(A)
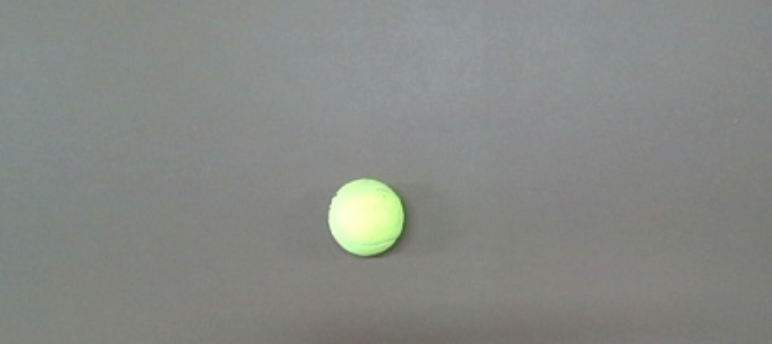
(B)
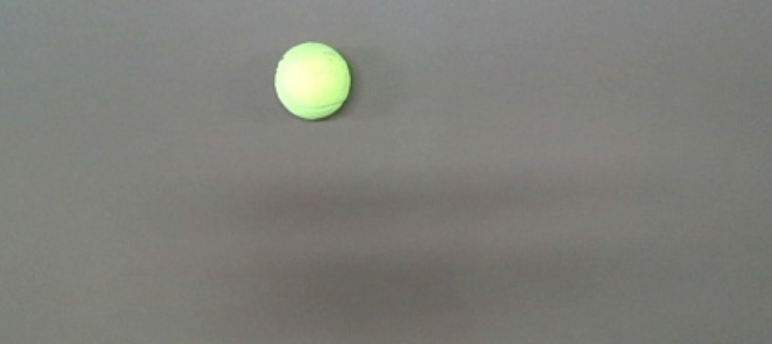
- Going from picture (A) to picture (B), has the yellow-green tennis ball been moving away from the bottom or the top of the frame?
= the bottom
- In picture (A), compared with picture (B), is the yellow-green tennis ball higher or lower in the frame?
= lower
